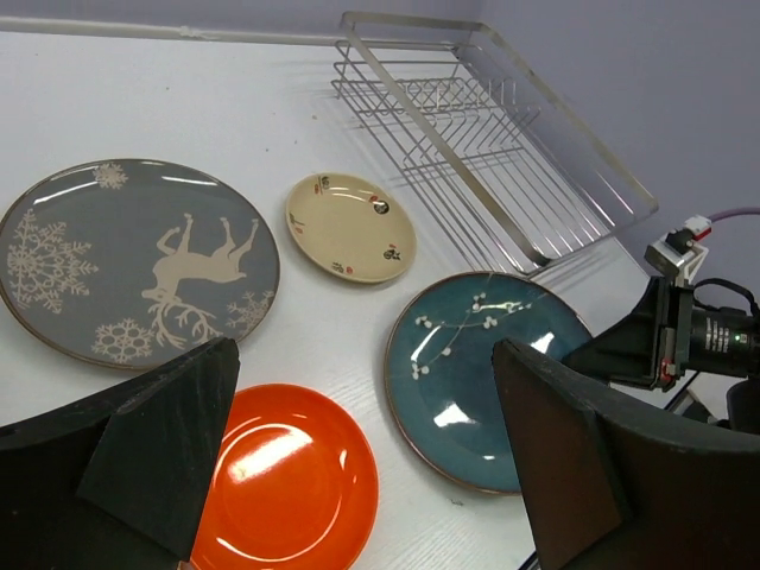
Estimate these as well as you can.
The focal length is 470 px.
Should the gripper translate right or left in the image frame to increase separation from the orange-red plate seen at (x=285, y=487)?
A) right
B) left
A
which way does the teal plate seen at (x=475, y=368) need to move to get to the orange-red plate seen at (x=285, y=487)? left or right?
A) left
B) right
A
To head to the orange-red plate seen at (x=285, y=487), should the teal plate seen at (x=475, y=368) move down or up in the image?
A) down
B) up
A
